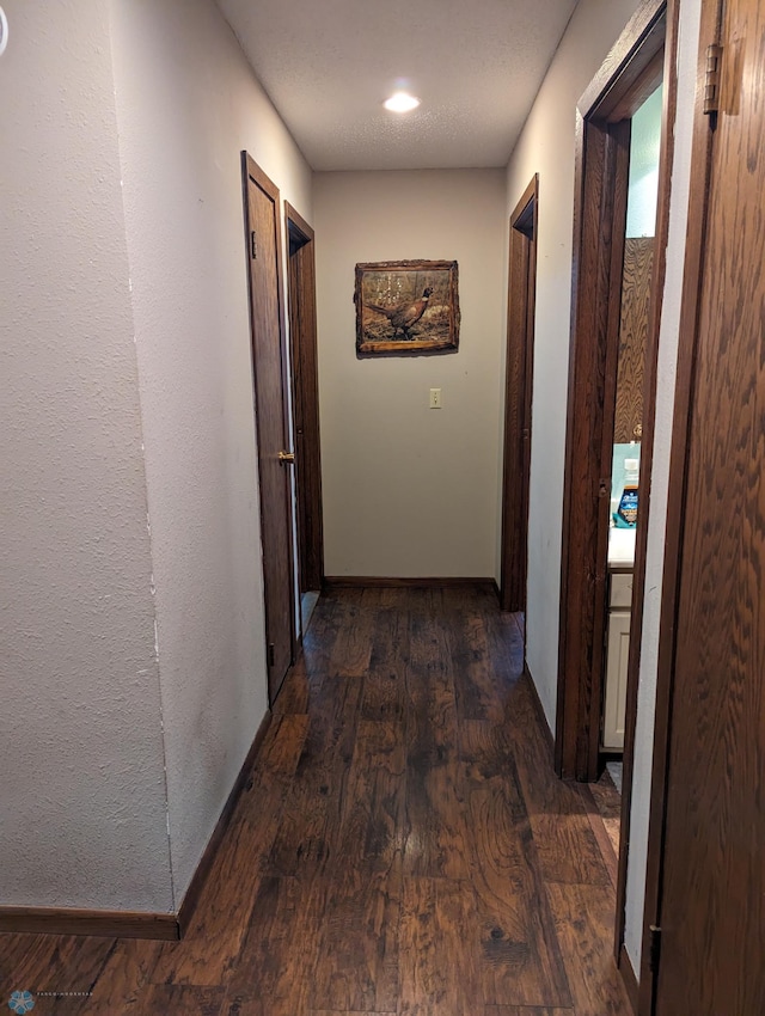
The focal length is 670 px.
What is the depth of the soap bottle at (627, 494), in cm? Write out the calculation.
Opposite edges: (631, 458), (623, 529)
Real size ≈ 25.9 cm
Apparent size = √((631 − 623)² + (529 − 458)²) = 71 px
Depth = focal length × real size ÷ apparent size = 670 × 25.9 ÷ 71 = 244.4 cm
